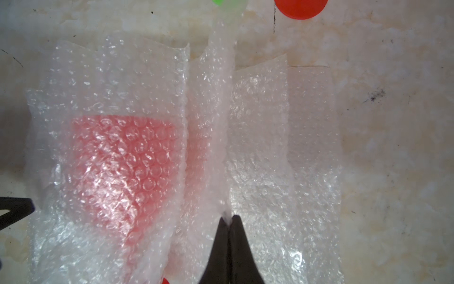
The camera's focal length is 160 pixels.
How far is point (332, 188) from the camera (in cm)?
20.3
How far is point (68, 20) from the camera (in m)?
0.238
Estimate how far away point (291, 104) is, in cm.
21.2
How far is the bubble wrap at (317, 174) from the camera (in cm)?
20.3
